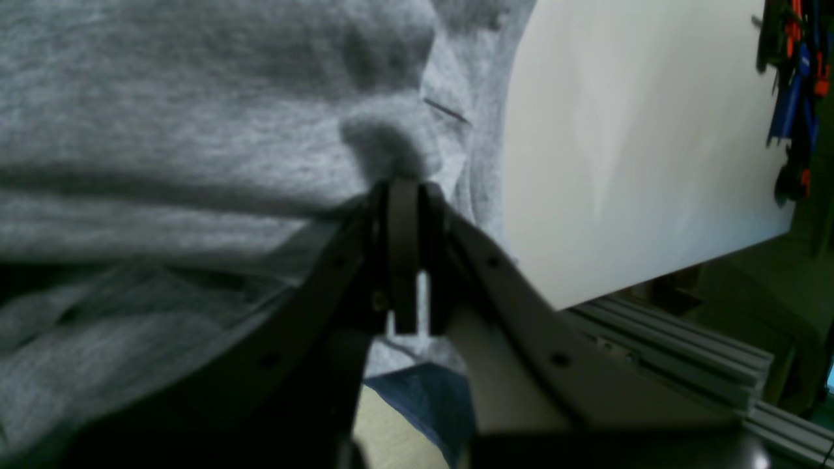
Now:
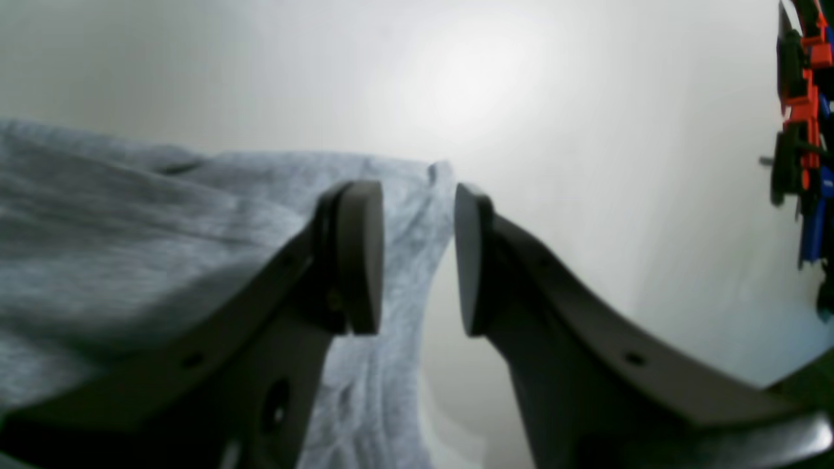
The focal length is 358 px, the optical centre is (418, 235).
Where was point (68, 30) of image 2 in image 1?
out of view
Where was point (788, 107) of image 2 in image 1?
out of view
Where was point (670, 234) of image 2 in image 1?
[665, 83]
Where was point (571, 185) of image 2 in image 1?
out of view
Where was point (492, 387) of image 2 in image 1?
hidden
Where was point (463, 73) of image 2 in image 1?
out of view
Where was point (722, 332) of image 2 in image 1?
[692, 203]
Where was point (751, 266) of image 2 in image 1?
[727, 137]
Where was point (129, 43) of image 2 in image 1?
out of view
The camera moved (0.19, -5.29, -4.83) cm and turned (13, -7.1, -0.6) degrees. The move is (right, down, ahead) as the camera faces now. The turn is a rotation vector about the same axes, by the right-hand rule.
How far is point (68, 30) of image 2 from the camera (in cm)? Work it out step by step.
Match in image 1: out of view, so can't triangulate
Estimated depth: about 12.7 cm
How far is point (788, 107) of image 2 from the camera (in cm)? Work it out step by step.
Match in image 1: out of view, so can't triangulate
Estimated depth: about 41.0 cm
